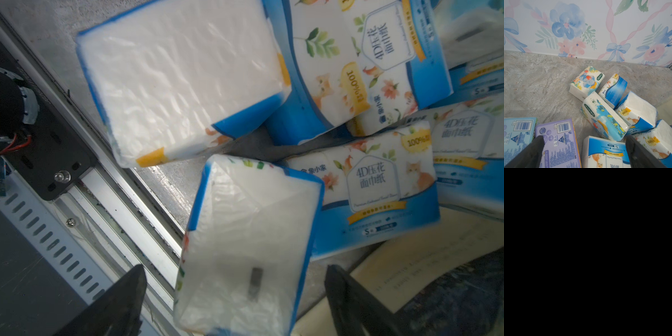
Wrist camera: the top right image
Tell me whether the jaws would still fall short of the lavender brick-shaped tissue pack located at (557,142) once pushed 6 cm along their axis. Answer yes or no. Yes.
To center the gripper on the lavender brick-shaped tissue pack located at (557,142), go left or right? Left.
